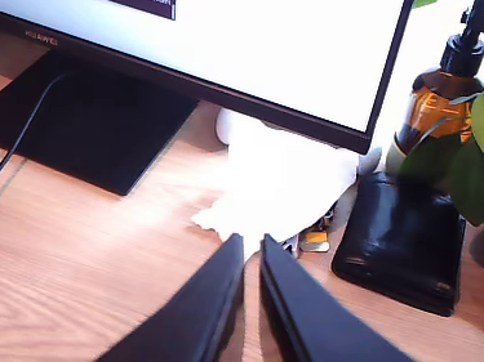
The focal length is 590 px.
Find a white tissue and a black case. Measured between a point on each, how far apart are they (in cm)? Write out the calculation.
White tissue: at (287, 177), depth ≈ 47.8 cm
Black case: at (398, 250), depth ≈ 45.9 cm
Offset across the image ≈ 10.2 cm
Depth offset = 47.8 − 45.9 = 1.9 cm
Distance = √(offset across the image² + depth offset²) = √(10.2² + 1.9²) = 10.4 cm
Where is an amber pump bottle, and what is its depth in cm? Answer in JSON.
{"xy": [435, 115], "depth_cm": 46.9}
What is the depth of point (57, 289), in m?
0.44
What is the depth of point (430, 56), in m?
0.50
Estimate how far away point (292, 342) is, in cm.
8.6
